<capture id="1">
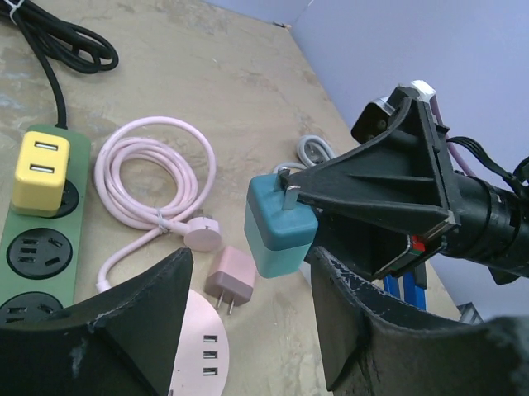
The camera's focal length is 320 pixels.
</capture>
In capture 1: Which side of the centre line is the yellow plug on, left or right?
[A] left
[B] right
A
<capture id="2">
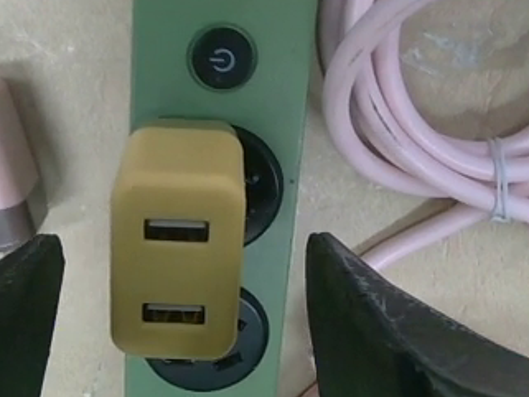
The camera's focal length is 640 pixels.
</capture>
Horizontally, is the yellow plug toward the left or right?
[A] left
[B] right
A
